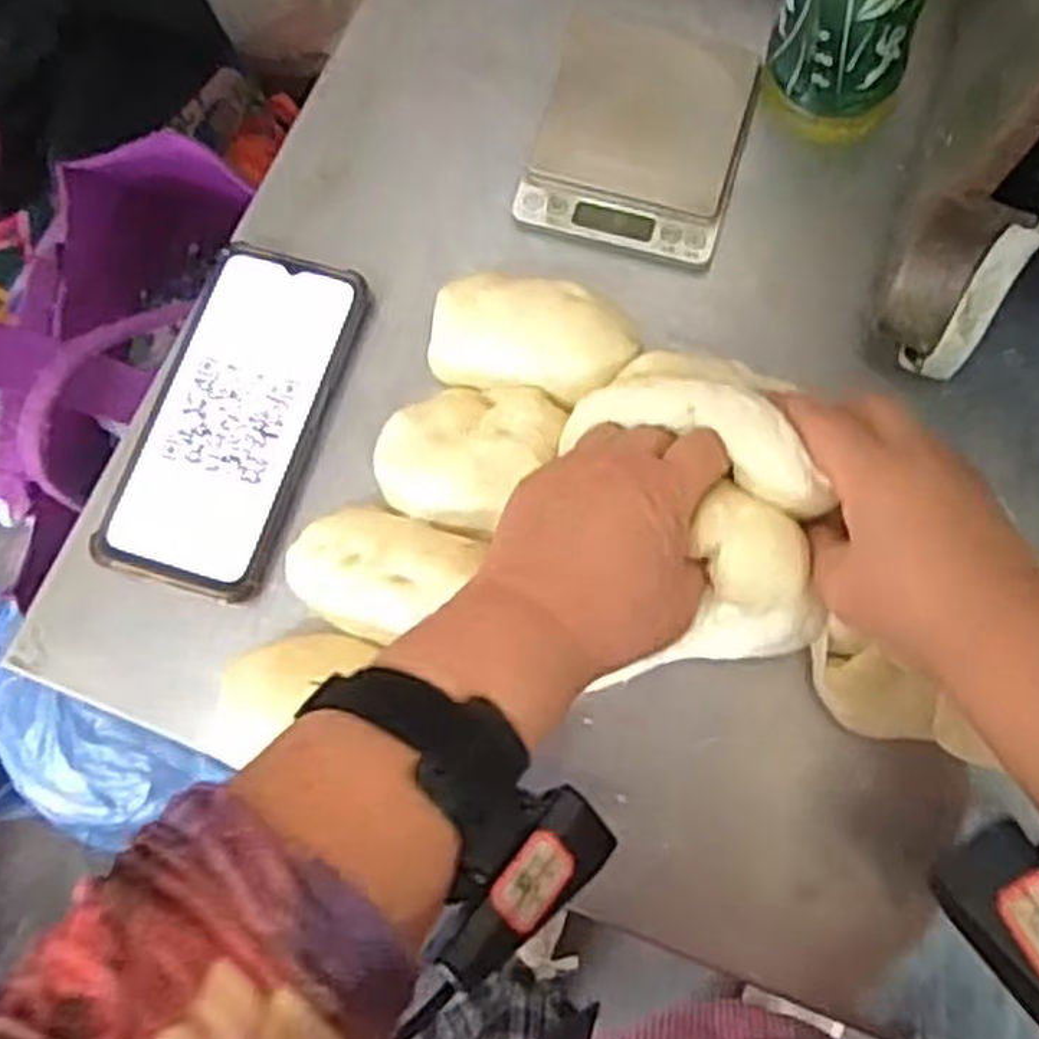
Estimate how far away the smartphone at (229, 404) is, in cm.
48.9
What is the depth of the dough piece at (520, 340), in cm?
48.6
